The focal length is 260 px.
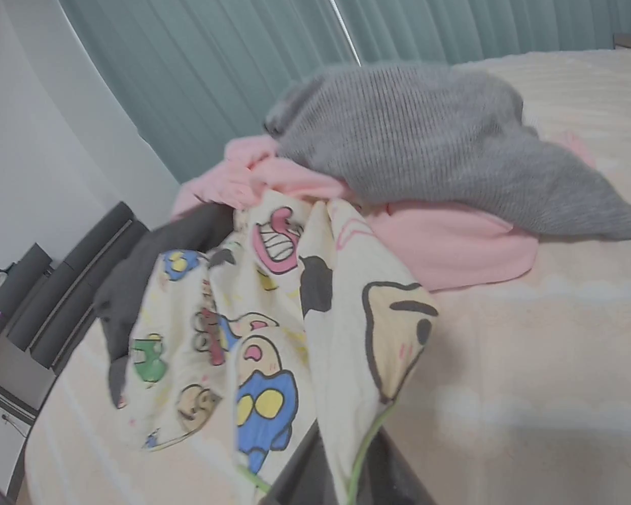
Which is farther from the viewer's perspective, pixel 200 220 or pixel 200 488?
pixel 200 220

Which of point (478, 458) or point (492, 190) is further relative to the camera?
point (492, 190)

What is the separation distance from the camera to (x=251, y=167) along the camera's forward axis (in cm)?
22.0

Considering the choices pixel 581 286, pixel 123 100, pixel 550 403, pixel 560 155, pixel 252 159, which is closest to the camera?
pixel 550 403

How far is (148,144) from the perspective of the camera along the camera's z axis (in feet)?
5.976

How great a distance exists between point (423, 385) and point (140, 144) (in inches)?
92.56

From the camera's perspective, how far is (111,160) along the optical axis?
1581 millimetres

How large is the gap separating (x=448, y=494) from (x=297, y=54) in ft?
5.066

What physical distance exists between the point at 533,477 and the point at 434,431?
0.168 ft

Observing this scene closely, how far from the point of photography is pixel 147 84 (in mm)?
1470

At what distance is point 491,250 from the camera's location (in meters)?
0.139

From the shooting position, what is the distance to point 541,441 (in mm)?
72

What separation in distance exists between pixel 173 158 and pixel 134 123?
1.404 feet

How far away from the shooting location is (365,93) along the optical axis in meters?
0.143

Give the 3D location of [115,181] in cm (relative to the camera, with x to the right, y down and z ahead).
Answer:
(-142.7, -52.3, 161.6)

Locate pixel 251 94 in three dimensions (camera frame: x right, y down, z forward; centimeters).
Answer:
(-37.9, -90.7, 138.9)

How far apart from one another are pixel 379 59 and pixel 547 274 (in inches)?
51.88

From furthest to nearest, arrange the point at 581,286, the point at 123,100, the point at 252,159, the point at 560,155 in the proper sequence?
the point at 123,100 > the point at 252,159 > the point at 560,155 > the point at 581,286

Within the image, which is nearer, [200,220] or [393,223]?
[393,223]

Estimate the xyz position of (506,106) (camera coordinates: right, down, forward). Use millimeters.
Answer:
(128, -104, 141)

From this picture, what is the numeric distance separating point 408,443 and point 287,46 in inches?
60.54

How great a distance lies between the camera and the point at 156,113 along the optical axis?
5.320 ft

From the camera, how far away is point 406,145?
130 mm
